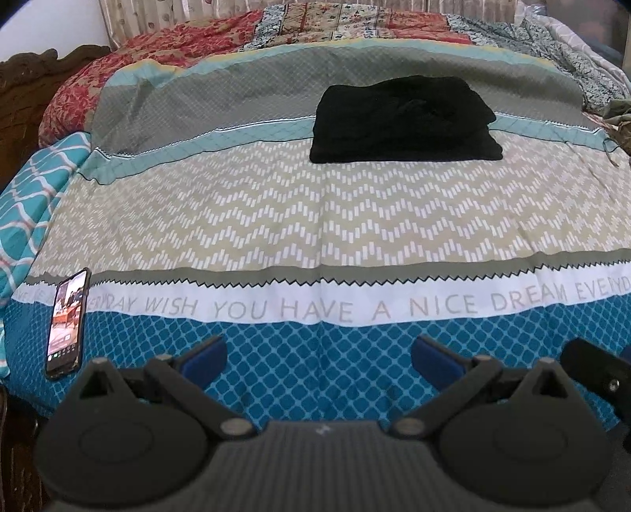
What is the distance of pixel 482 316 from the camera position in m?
0.230

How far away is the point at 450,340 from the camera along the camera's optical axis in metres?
0.222

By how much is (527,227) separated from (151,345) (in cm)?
42.6

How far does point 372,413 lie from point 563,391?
0.156 m

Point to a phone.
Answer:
[67, 323]

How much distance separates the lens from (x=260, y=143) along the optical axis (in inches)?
18.55

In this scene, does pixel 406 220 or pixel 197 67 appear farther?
pixel 197 67

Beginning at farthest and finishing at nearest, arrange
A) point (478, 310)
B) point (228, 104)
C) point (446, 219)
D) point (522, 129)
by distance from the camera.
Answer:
point (228, 104) > point (522, 129) > point (446, 219) > point (478, 310)

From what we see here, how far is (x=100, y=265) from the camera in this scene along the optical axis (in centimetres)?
35.4

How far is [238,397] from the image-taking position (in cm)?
21.8

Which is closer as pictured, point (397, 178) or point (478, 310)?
point (478, 310)

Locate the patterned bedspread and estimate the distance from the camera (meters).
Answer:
(276, 221), 0.340 meters

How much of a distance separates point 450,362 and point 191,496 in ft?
0.327

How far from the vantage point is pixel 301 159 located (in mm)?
419

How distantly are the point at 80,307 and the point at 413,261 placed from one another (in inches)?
16.73

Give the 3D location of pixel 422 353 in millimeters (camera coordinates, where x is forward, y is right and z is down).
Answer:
(129, 45, 38)

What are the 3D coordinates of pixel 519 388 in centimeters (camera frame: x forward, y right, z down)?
(6.9, 5.8, 3.4)

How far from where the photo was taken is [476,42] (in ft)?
1.809

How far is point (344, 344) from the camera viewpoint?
238 mm
